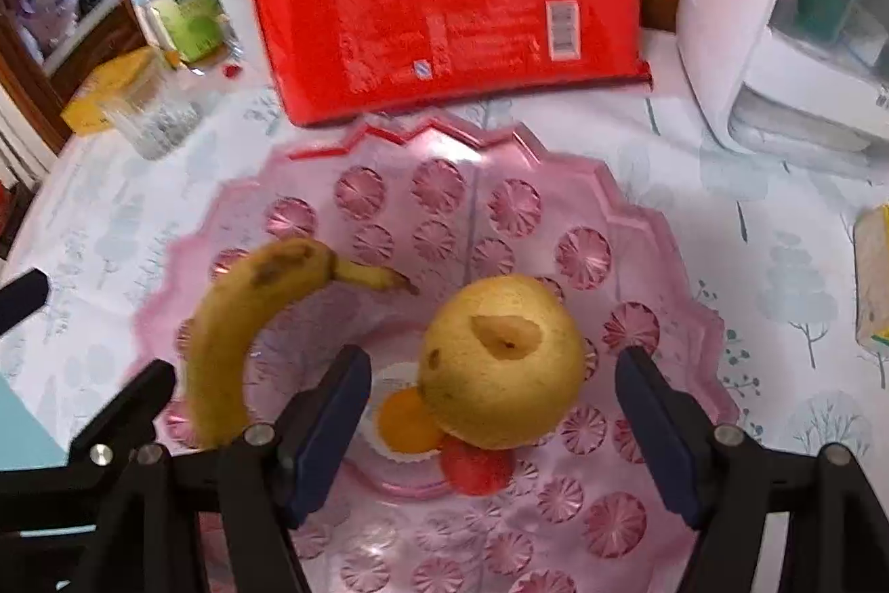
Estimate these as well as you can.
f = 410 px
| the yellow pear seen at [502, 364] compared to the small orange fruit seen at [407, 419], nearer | yellow pear |
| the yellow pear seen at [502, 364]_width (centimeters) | 6.6 |
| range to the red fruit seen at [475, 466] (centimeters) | 15.7 |
